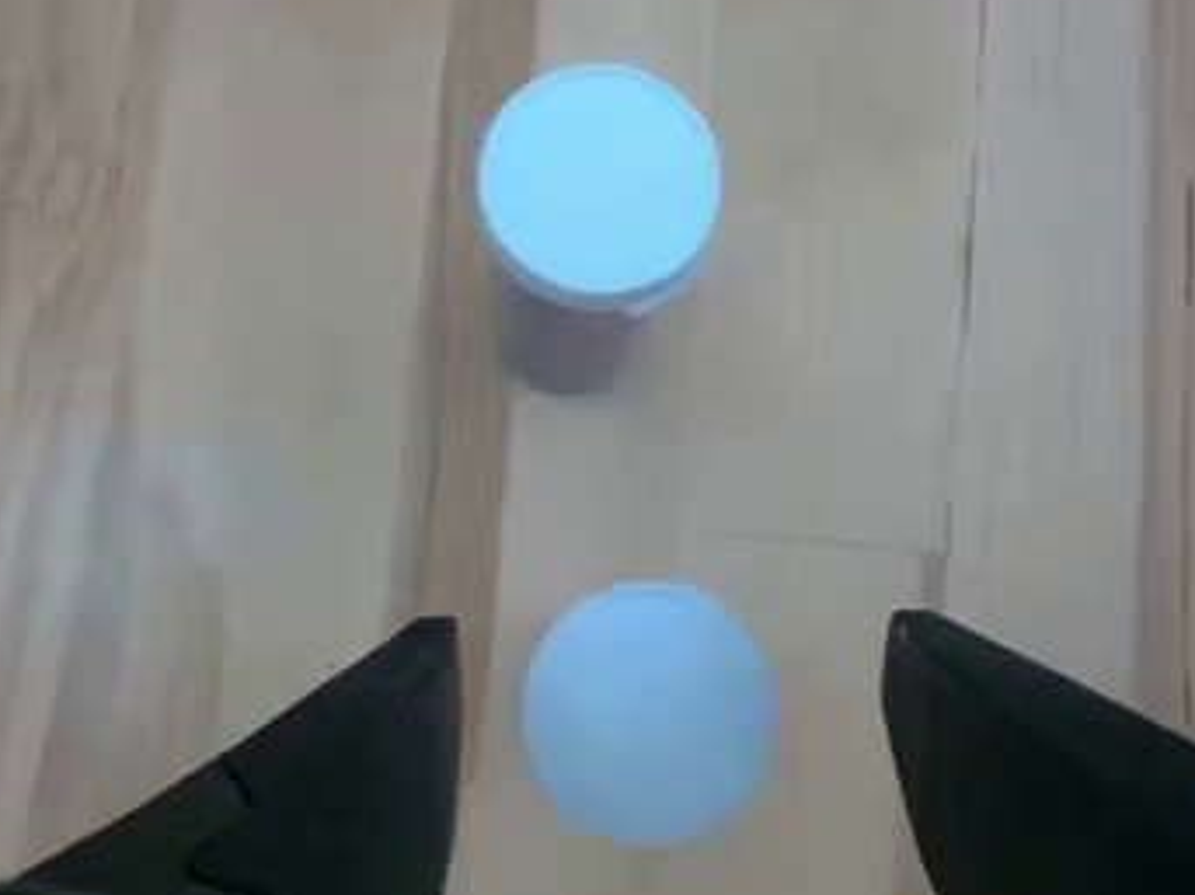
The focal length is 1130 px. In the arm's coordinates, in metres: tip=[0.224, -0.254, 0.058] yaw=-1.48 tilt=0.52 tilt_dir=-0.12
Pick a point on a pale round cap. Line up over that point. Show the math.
Pale round cap: at (653, 701)
Spot straight below the gripper: (666, 667)
Offset right in the image: about -0.001 m
Offset up in the image: about -0.004 m
Image right, in the arm's axes = (cos(yaw), sin(yaw)) = (cos(-1.48), sin(-1.48)) = (0.091, -0.996)
Image up, in the arm's axes = (-sin(yaw), cos(yaw)) = (0.996, 0.091)
Move = offset right * image right + offset up * image up = -0.001 * (0.091, -0.996) + (-0.004) * (0.996, 0.091) = (-0.004, 0.001) m
New position = tip + move = (0.224, -0.254) + (-0.004, 0.001) = (0.220, -0.253) m
Length of the move = sqrt((-0.004)^2 + 0.001^2) = 0.004 m
Lined up already (within 0.02 m)? 0.004 < 0.02, so yes
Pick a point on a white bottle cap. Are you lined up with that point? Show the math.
White bottle cap: at (600, 151)
Spot straight below the gripper: (666, 667)
Offset right in the image: about -0.006 m
Offset up in the image: about 0.054 m
Image right, in the arm's axes = (cos(yaw), sin(yaw)) = (cos(-1.48), sin(-1.48)) = (0.091, -0.996)
Image up, in the arm's axes = (-sin(yaw), cos(yaw)) = (0.996, 0.091)
Move = offset right * image right + offset up * image up = -0.006 * (0.091, -0.996) + 0.054 * (0.996, 0.091) = (0.053, 0.011) m
New position = tip + move = (0.224, -0.254) + (0.053, 0.011) = (0.277, -0.243) m
Length of the move = sqrt(0.053^2 + 0.011^2) = 0.054 m
Lined up (within 0.02 m)? 0.054 >= 0.02, so no
